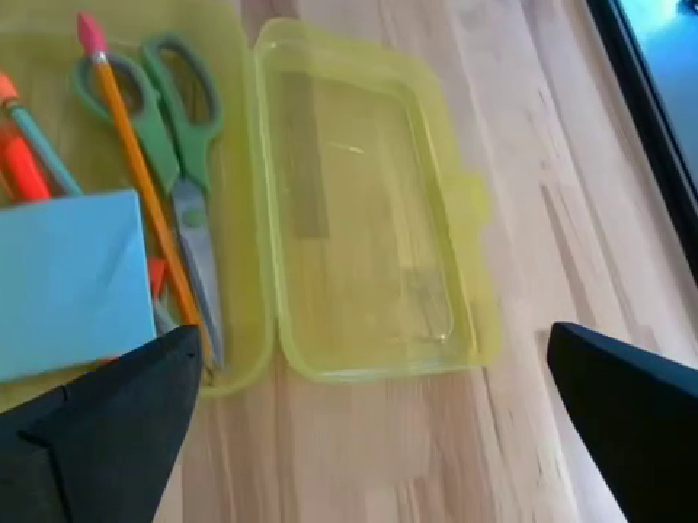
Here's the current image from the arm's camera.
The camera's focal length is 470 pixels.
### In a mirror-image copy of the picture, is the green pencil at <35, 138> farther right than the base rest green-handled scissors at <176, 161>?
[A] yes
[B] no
[A]

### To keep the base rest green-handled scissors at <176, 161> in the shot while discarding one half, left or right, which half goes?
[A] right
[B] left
[A]

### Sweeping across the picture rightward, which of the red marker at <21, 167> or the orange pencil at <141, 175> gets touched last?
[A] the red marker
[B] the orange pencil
[B]

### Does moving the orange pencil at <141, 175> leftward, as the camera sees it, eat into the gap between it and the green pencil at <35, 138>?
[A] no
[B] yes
[B]

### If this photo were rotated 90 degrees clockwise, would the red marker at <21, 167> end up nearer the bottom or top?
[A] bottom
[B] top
[B]

